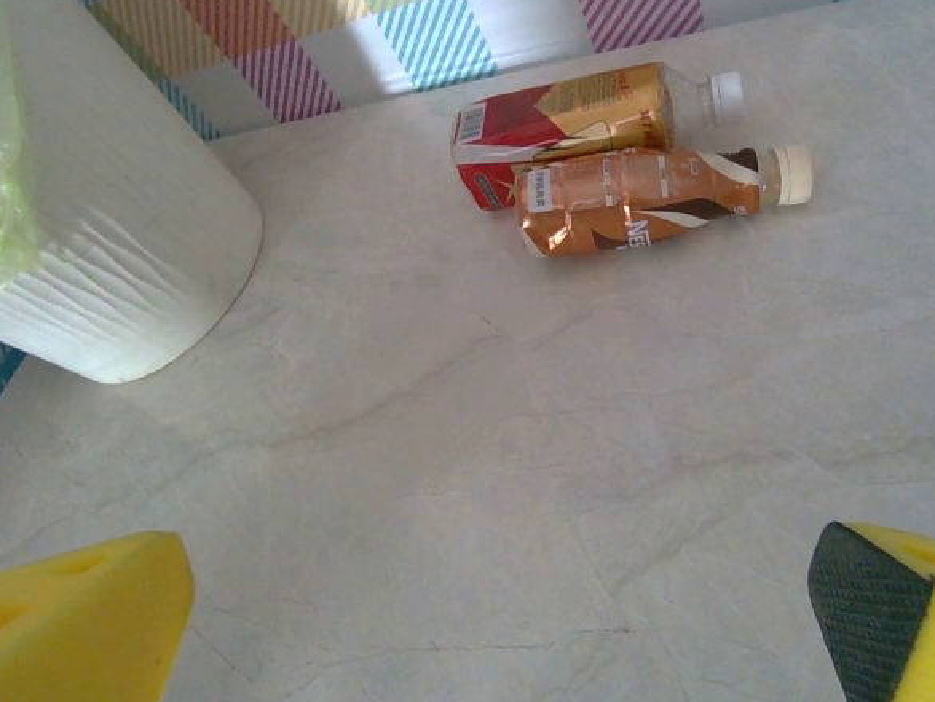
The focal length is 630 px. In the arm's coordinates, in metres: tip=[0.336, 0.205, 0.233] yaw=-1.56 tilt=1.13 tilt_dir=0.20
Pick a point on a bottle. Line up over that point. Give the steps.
Bottle: pixel (610, 201)
Where the gripper would land: (699, 699)
Error right in the picture ≈ 0.006 m, after correcting for the viewing angle (in raw pixels, the point is left of the landing spot)
Error up in the picture ≈ 0.236 m
Picture right, in the arm's axes = (cos(yaw), sin(yaw)) = (cos(-1.56), sin(-1.56)) = (0.011, -1.000)
Picture up, in the arm's axes = (-sin(yaw), cos(yaw)) = (1.000, 0.011)
Move = error right · picture right + error up · picture up = 0.006 · (0.011, -1.000) + 0.236 · (1.000, 0.011) = (0.236, -0.003) m
Goal = tip + move = (0.336, 0.205) + (0.236, -0.003) = (0.572, 0.202) m
Distance to move = √(0.236² + (-0.003)²) = 0.236 m
Lined up before the move (within 0.02 m)? 0.236 ≥ 0.02, so no
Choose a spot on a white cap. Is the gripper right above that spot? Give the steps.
White cap: pixel (793, 158)
Where the gripper would land: (699, 699)
Error right in the picture ≈ 0.105 m
Error up in the picture ≈ 0.247 m
Picture right, in the arm's axes = (cos(yaw), sin(yaw)) = (cos(-1.56), sin(-1.56)) = (0.011, -1.000)
Picture up, in the arm's axes = (-sin(yaw), cos(yaw)) = (1.000, 0.011)
Move = error right · picture right + error up · picture up = 0.105 · (0.011, -1.000) + 0.247 · (1.000, 0.011) = (0.248, -0.102) m
Goal = tip + move = (0.336, 0.205) + (0.248, -0.102) = (0.584, 0.103) m
Distance to move = √(0.248² + (-0.102)²) = 0.268 m
Lined up (within 0.02 m)? 0.268 ≥ 0.02, so no
